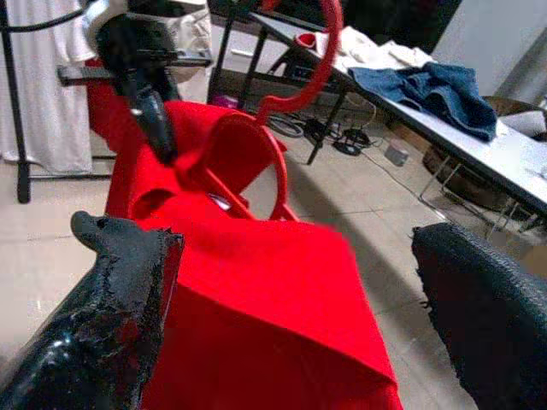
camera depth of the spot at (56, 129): 1152mm.
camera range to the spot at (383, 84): 969mm.
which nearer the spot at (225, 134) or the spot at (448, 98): The spot at (225, 134).
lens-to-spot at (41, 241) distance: 1062mm.
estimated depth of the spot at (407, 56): 1204mm.
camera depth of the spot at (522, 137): 1078mm.
